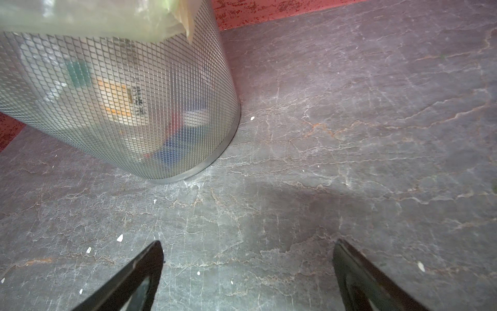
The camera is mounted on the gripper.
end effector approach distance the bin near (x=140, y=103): 9.1 cm
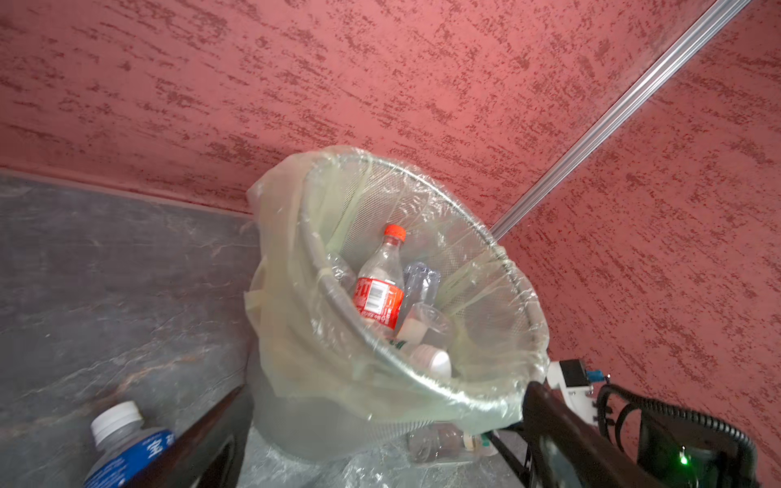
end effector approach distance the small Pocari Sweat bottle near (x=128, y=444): 8.6 cm
